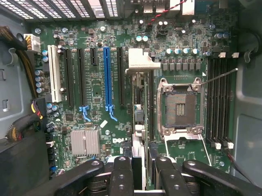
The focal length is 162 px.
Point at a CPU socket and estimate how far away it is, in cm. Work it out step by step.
Position in the image: (179, 108)
Endpoints: (180, 84), (180, 137)
Size in the image = 137 − 84 = 53 px
True size ≈ 8.7 cm
Distance from the camera = focal length × true size ÷ size in the image = 162 × 8.7 ÷ 53 = 26.6 cm
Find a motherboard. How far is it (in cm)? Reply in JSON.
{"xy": [93, 102], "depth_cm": 26.1}
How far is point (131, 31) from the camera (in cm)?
24.9
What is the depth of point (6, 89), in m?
0.203
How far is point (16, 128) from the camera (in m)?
0.194
